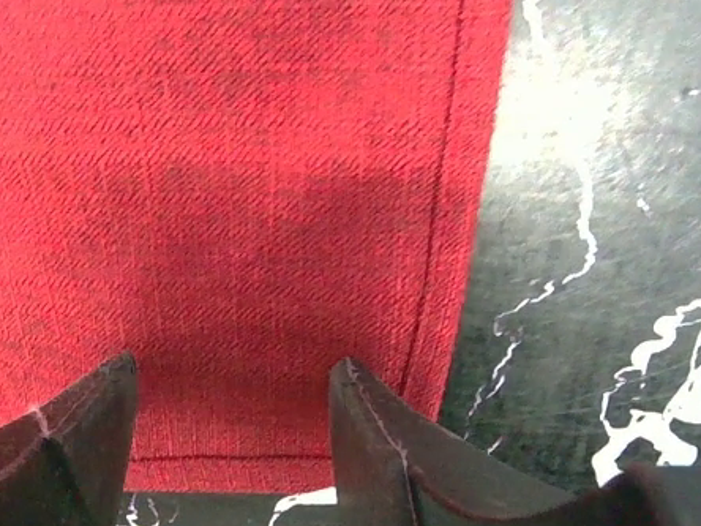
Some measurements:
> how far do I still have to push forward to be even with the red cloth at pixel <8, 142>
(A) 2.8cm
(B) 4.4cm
A
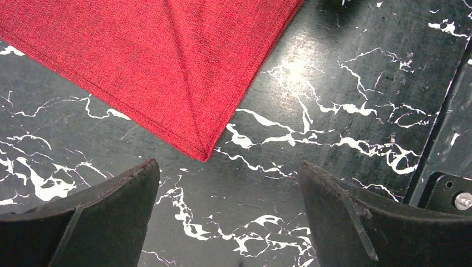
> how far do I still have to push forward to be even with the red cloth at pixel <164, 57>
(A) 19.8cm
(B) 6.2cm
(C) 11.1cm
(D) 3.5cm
C
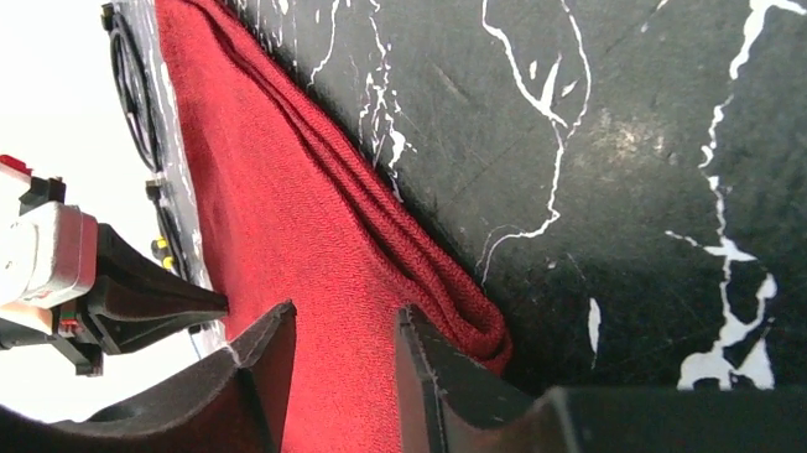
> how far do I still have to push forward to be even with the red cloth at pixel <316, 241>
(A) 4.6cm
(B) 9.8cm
A
